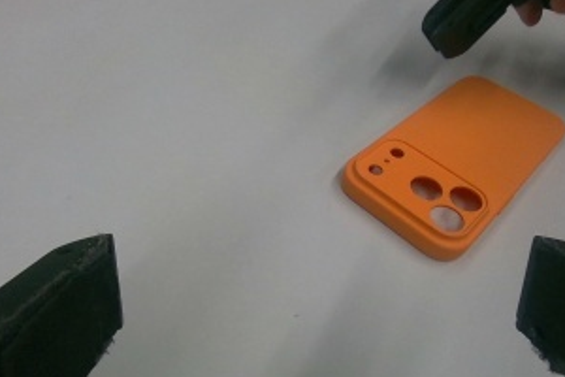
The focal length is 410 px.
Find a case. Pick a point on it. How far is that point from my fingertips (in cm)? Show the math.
Where the fingertips would meet: at (317, 249), depth ≈ 11.4 cm
Case: at (456, 164), depth ≈ 22.4 cm
Forward = object depth - fingertip depth = 22.4 - 11.4 = 11.0 cm
Right of the fingertips ≈ 8.6 cm
Down from the fingertips ≈ -3.9 cm
Distance = √(forward² + right² + down²) = √(11.0² + 8.6² + (-3.9)²) = 14.5 cm
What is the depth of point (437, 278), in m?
0.194
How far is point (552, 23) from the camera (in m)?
0.368
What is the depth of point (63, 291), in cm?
6.7
